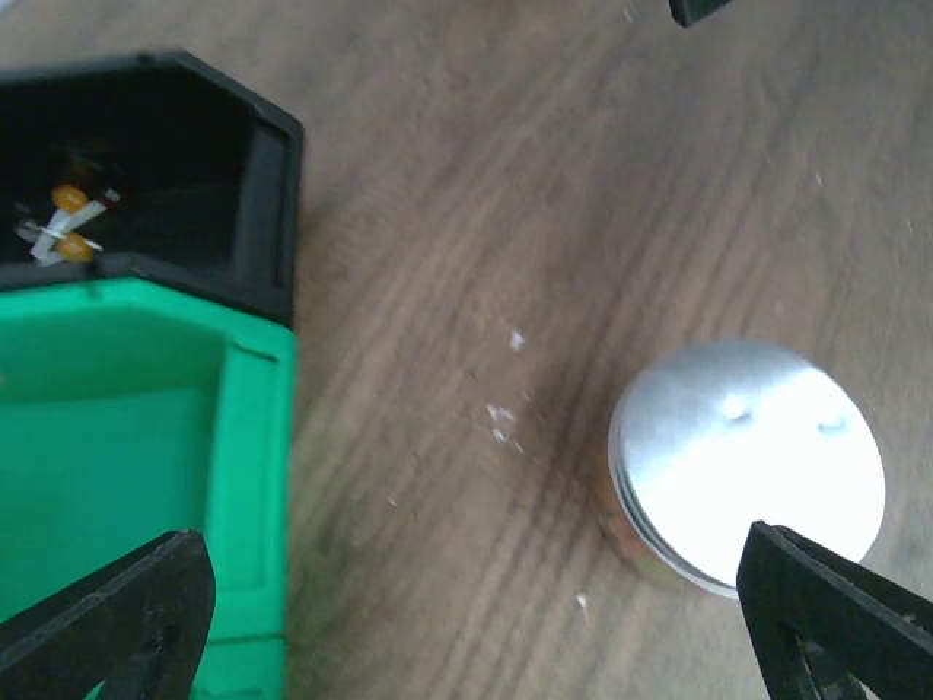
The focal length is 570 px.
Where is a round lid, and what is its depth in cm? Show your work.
Pixel: (736, 433)
Edges: (620, 487), (869, 432)
Size in the image = sqrt((869 - 620)**2 + (487 - 432)**2) = 255 px
Physical size ~ 8.3 cm
Distance = focal length * physical size / size in the image = 570 * 8.3 / 255 = 18.6 cm
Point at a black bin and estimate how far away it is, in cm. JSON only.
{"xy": [206, 153], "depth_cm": 29.9}
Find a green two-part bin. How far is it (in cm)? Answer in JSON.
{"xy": [147, 358], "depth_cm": 23.7}
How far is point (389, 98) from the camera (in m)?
0.34
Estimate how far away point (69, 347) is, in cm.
22.4
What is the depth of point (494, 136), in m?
0.32
